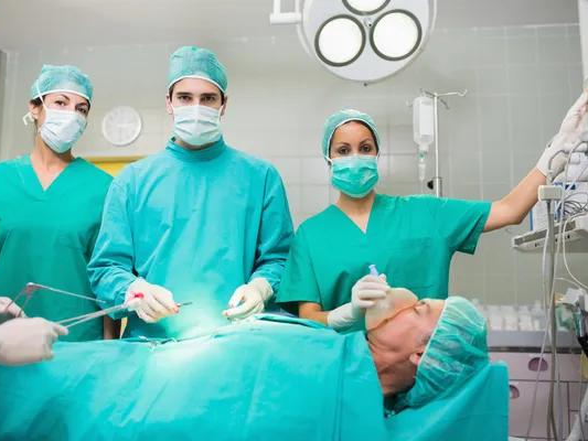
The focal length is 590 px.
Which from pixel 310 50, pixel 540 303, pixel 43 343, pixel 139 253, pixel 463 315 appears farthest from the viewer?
pixel 540 303

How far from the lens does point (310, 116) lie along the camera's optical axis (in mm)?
3715

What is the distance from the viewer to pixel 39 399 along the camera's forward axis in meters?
1.18

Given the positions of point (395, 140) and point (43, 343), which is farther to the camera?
point (395, 140)

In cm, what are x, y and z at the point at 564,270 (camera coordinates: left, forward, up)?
(-150, 331, -28)

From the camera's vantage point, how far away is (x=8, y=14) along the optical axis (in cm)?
354

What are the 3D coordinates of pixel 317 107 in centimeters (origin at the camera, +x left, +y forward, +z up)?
(-15, 371, 71)

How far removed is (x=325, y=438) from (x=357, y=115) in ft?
3.50

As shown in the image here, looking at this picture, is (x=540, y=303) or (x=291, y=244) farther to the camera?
(x=540, y=303)

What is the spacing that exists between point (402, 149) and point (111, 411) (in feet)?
9.08

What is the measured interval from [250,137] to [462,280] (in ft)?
5.15

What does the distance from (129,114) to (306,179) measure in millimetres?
1251

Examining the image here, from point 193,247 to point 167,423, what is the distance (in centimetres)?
65

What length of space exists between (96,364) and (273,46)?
2.94m

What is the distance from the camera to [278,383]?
1171mm

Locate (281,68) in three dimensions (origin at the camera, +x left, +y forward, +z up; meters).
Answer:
(0.08, 3.78, 0.97)

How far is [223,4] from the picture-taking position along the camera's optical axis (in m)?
3.42

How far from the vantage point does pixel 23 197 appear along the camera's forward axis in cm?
204

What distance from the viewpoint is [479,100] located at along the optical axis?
11.7ft

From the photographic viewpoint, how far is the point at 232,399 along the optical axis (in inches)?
45.6

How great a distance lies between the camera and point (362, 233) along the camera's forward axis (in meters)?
1.82

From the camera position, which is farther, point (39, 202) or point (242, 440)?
point (39, 202)

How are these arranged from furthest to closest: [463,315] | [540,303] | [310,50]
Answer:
[540,303], [310,50], [463,315]
